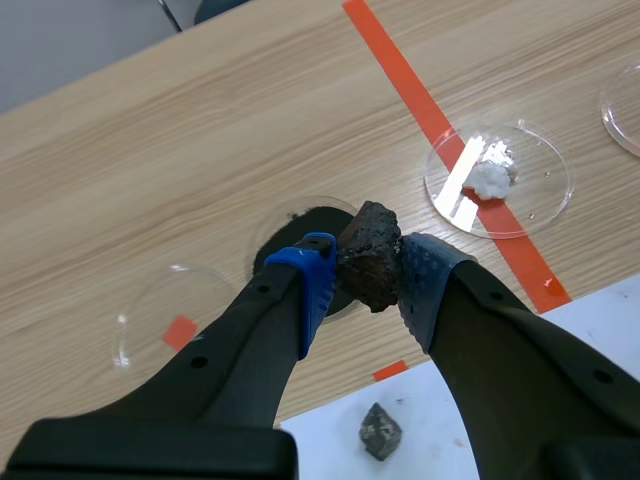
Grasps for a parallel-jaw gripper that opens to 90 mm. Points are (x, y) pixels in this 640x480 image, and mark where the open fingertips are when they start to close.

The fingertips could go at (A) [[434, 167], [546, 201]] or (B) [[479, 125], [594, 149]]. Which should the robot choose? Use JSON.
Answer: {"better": "A", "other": "misses"}

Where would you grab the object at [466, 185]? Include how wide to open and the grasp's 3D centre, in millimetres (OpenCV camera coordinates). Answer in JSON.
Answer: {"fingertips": [[460, 213], [520, 140]], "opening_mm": 70, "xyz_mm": [111, -47, 260]}

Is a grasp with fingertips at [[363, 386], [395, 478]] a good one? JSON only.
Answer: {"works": true}

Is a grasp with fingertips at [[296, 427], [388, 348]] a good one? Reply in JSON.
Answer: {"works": false, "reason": "misses"}

